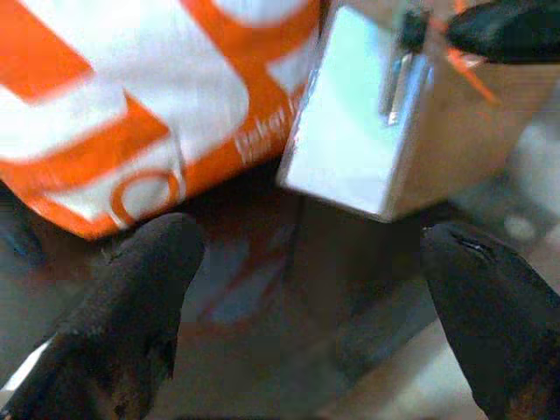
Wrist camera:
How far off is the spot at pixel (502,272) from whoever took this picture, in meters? 0.072 m.
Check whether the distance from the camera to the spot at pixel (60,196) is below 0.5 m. Yes.
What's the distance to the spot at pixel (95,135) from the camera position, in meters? 0.272 m.
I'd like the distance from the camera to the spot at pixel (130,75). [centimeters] 26.1 cm.
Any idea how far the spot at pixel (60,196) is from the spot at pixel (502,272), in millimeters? 331 mm.
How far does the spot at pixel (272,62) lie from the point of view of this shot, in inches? 12.4 in.
